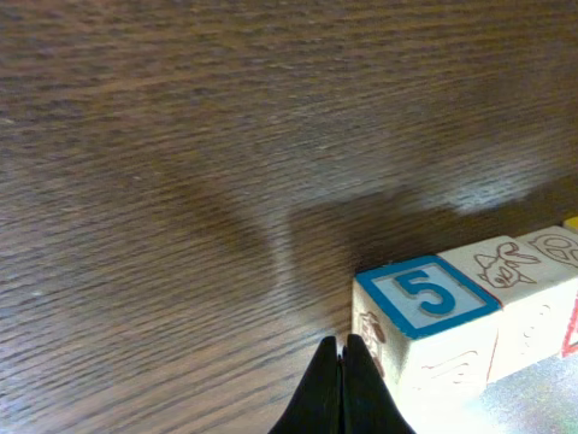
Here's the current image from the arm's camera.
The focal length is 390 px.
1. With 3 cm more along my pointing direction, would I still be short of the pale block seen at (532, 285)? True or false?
False
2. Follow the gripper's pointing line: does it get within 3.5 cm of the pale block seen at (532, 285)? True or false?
False
